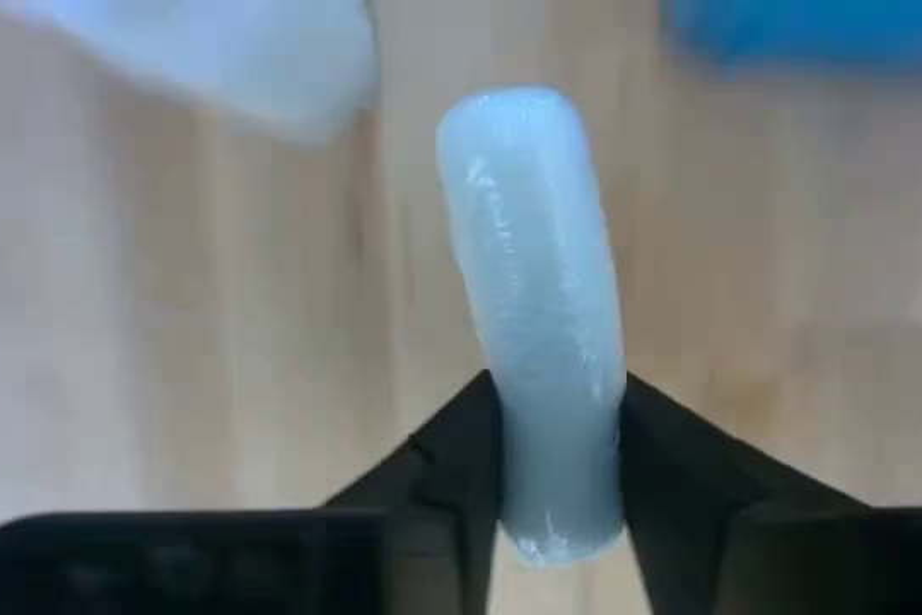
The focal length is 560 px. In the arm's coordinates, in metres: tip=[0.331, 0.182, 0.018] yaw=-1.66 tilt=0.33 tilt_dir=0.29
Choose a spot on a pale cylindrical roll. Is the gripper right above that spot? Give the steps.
Pale cylindrical roll: at (535, 308)
Going straight down, the gripper lands at: (572, 403)
Error right in the picture: about -0.006 m
Error up in the picture: about 0.020 m
Picture right, in the arm's axes = (cos(yaw), sin(yaw)) = (cos(-1.66), sin(-1.66)) = (-0.089, -0.996)
Picture up, in the arm's axes = (-sin(yaw), cos(yaw)) = (0.996, -0.089)
Move = error right * picture right + error up * picture up = -0.006 * (-0.089, -0.996) + 0.020 * (0.996, -0.089) = (0.020, 0.004) m
Goal = tip + move = (0.331, 0.182) + (0.020, 0.004) = (0.351, 0.186) m
Distance to move = sqrt(0.020^2 + 0.004^2) = 0.02040 m
Lined up (within 0.02 m)? 0.02040 >= 0.02, so no
